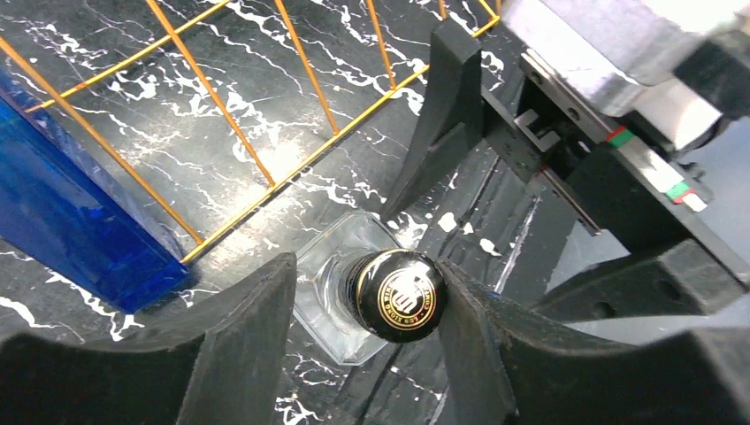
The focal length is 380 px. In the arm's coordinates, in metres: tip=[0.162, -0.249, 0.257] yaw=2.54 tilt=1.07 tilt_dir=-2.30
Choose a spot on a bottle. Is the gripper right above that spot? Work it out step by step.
Bottle: pixel (371, 294)
Going straight down, the gripper lands at: (361, 261)
Error right in the picture ≈ -0.006 m, ignoring height (the point only appears right of the landing spot because of the viewpoint)
Error up in the picture ≈ -0.011 m
Picture right, in the arm's axes = (cos(yaw), sin(yaw)) = (cos(2.54), sin(2.54)) = (-0.824, 0.566)
Picture up, in the arm's axes = (-sin(yaw), cos(yaw)) = (-0.566, -0.824)
Move = error right * picture right + error up * picture up = -0.006 * (-0.824, 0.566) + (-0.011) * (-0.566, -0.824) = (0.011, 0.006) m
Target = tip + move = (0.162, -0.249) + (0.011, 0.006) = (0.173, -0.243) m
Distance to move = sqrt(0.011^2 + 0.006^2) = 0.013 m
Lined up (within 0.02 m)? 0.013 < 0.02, so yes
